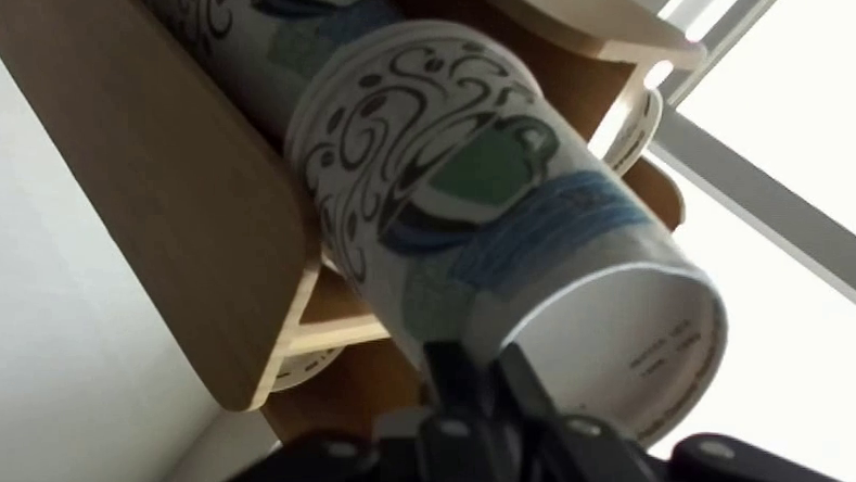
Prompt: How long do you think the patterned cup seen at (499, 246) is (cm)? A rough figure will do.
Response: 13 centimetres

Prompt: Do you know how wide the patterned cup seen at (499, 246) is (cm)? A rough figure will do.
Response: 6 centimetres

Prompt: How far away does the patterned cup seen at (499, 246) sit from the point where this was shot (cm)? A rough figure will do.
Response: 17 centimetres

